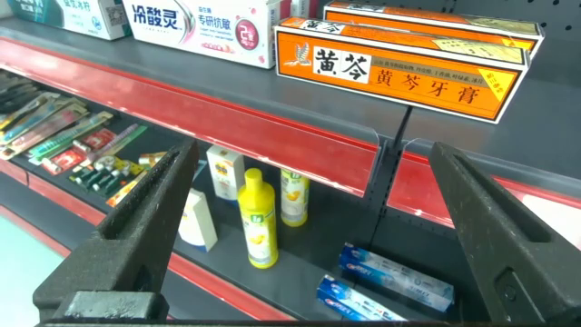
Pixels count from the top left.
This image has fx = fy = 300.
The distance from the camera to the spot at x=456, y=283 exceeds that to the orange toothpaste box at pixel x=399, y=72 by 328 millimeters.
The distance from the camera to the spot at x=278, y=24 is 266 millimeters.
The spot at x=408, y=91 has a depth from the camera of 241 millimeters.
The z-distance from the camera to the spot at x=426, y=24 is 272 millimeters.
